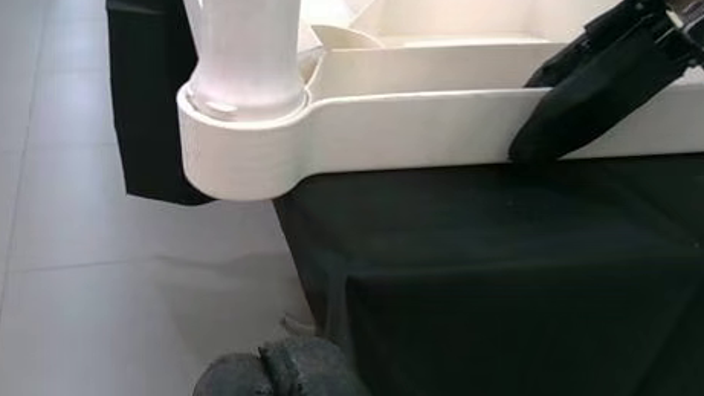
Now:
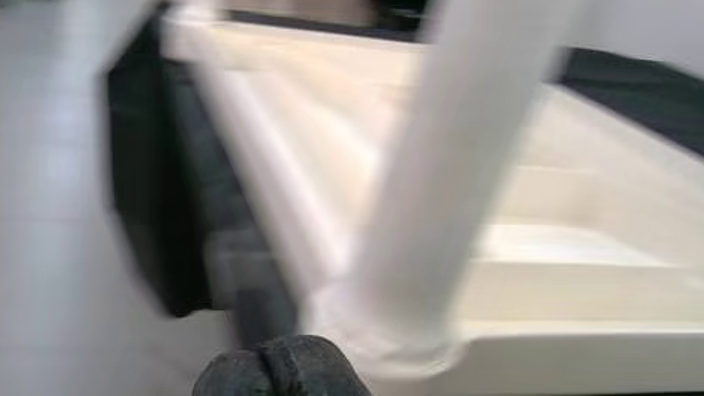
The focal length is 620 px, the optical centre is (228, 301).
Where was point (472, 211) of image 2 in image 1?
moved
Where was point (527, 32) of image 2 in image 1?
out of view
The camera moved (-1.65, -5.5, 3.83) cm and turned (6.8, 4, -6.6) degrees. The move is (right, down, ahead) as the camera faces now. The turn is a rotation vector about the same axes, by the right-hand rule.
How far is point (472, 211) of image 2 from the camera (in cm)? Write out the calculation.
Match in image 1: it moved, so can't triangulate
Depth by eye ≈ 19.5 cm
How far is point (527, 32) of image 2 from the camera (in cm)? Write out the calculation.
Match in image 1: out of view, so can't triangulate
Depth by eye ≈ 16.6 cm
